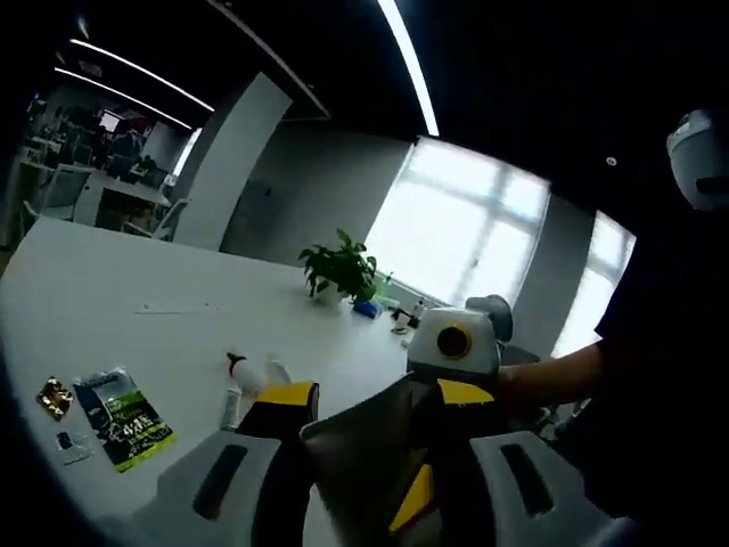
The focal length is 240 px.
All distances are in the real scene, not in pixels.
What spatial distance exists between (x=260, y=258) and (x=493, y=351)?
3.543 m

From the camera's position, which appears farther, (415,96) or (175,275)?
(415,96)

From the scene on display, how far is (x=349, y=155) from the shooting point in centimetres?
297.2

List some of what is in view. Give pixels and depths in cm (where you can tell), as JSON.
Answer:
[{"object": "potted plant", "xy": [336, 268], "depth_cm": 108.0}, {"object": "worktop", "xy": [103, 313]}, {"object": "green sachet", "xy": [123, 408]}, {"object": "gold packet", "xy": [52, 396]}, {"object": "red cap", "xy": [234, 360], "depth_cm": 38.4}]

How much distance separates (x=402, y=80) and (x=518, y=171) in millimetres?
1659

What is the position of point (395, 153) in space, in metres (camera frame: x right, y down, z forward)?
(0.337, -1.513, 2.760)

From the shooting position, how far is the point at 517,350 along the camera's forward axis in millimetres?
1564

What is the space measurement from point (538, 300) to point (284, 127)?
453.6 cm

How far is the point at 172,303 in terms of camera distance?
0.465 metres

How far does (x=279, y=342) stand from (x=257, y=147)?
3.028 metres

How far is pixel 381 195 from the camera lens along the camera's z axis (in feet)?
9.081

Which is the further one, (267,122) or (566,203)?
(267,122)

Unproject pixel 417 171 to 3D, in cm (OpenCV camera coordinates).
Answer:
(57.9, -121.8, 266.4)

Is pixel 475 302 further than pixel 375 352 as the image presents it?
No

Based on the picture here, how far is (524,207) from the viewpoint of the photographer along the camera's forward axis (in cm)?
217.6

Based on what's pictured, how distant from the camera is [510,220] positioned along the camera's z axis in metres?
2.234

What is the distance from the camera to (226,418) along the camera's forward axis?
0.263m

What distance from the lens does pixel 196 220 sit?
2.375 metres
